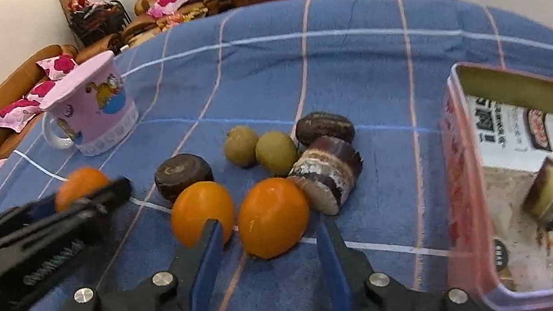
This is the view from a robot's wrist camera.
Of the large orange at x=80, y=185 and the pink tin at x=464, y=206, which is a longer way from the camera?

The large orange

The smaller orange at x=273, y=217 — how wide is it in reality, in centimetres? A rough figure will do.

3 cm

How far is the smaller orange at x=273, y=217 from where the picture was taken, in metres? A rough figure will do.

0.12 m

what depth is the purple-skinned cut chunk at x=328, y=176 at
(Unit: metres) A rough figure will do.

0.13 m

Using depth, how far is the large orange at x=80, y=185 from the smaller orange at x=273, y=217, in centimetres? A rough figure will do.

12 cm

